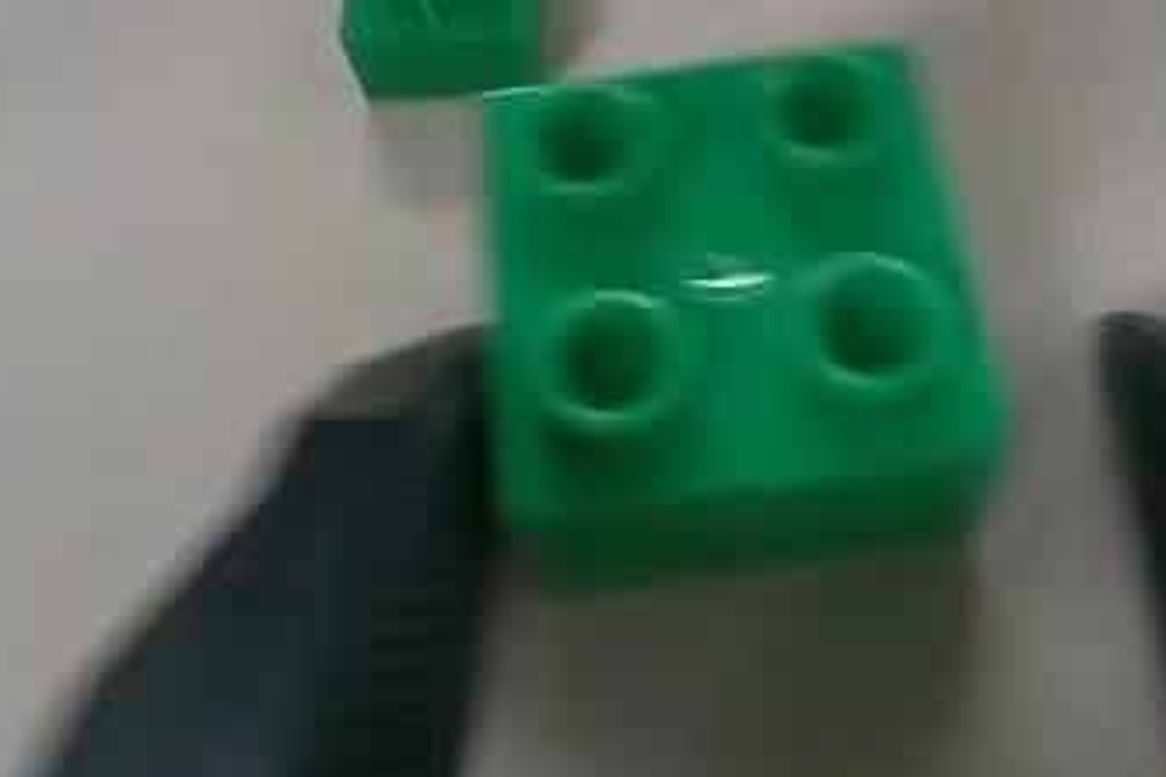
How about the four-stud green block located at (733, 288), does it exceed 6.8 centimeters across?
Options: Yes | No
No
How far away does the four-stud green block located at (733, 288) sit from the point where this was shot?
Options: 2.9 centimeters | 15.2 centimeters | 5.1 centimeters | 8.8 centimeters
8.8 centimeters
